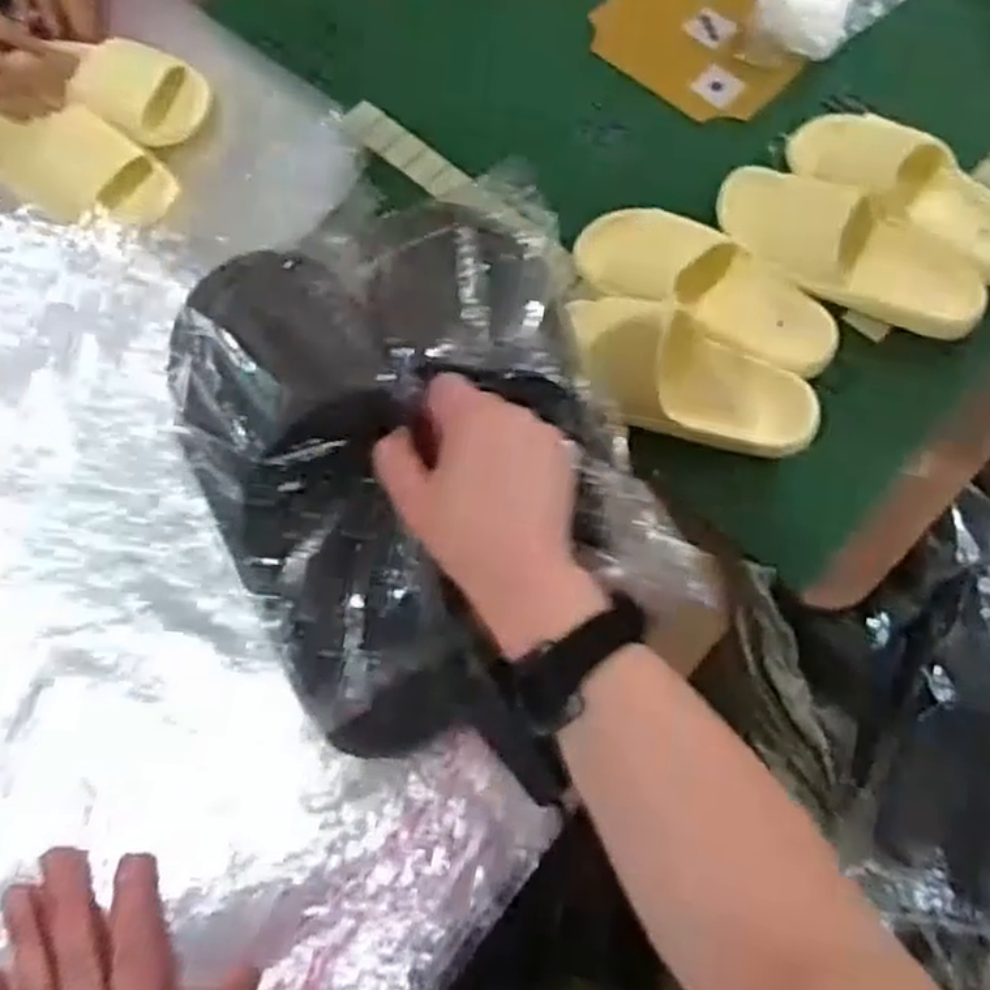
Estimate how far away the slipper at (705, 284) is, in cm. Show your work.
Edge pixels: (579, 234), (839, 334)
Physical span parallel to the image plane ~ 25.5 cm
Span in the image = sqrt((839 - 579)**2 + (334 - 234)**2) = 279 px
Focal length ~ 970 px
Depth = focal length * physical span / span in the image = 970 * 25.5 / 279 = 88.7 cm
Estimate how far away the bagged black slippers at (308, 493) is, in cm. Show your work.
Edge pixels: (334, 241), (544, 804)
Physical span parallel to the image plane ~ 31.6 cm
Span in the image = sqrt((544 - 334)**2 + (804 - 241)**2) = 601 px
Depth = focal length * physical span / span in the image = 970 * 31.6 / 601 = 51.0 cm
